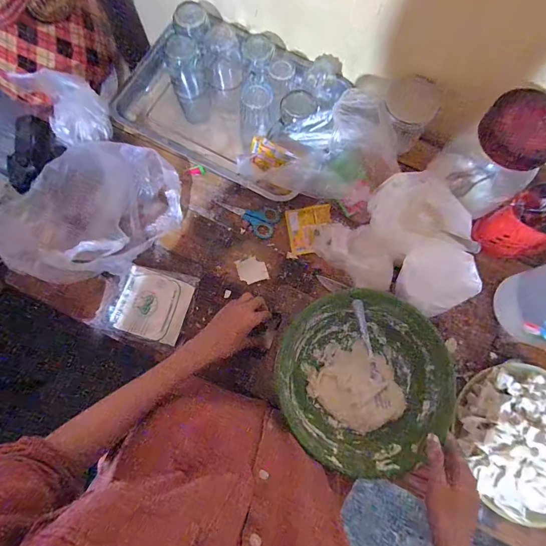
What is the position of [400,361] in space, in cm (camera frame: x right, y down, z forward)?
(20.2, 13.9, 53.8)

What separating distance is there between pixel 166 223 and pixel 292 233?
22.7 centimetres

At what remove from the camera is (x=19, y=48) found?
0.60 metres

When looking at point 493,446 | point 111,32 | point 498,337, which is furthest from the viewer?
point 111,32

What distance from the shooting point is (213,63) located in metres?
0.66

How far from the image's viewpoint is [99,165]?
0.62 m

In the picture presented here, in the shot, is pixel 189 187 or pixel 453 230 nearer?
pixel 453 230

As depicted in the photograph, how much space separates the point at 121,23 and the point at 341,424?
905mm

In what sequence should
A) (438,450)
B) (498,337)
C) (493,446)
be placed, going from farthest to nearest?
(498,337) > (493,446) > (438,450)

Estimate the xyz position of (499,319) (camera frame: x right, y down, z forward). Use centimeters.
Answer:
(37.6, 7.7, 56.8)

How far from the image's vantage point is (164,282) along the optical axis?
0.57 meters

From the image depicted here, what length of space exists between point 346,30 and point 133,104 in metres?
0.42

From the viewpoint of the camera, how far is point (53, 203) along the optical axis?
1.957ft

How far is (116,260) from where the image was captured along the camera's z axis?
0.55 meters

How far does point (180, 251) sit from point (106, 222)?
0.470ft

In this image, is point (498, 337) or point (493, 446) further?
point (498, 337)

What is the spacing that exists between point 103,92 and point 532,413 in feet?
3.21

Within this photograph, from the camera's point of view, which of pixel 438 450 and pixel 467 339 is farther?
pixel 467 339

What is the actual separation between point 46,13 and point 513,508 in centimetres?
105.4

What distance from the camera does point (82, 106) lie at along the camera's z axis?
0.60m

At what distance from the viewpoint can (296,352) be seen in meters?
0.52

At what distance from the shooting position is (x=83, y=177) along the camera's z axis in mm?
613

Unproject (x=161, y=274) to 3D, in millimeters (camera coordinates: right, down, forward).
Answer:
(-189, 3, 577)
